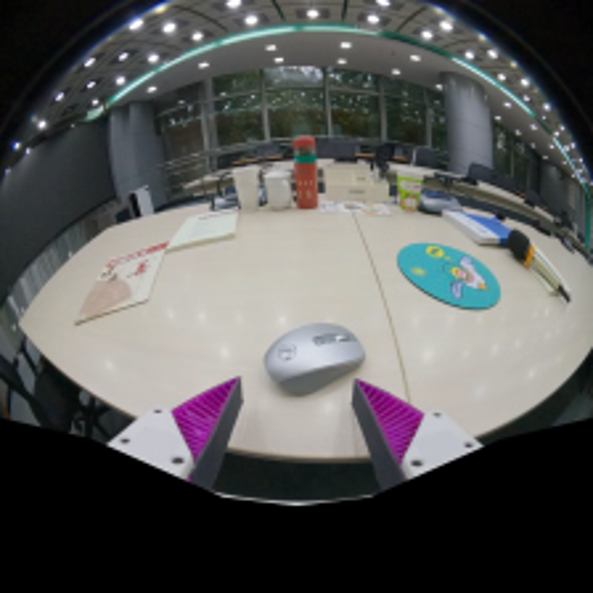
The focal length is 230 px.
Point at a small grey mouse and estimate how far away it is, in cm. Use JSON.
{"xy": [305, 358], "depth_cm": 20.3}
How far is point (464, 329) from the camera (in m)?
0.24
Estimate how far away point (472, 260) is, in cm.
38.1
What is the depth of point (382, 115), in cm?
372.4
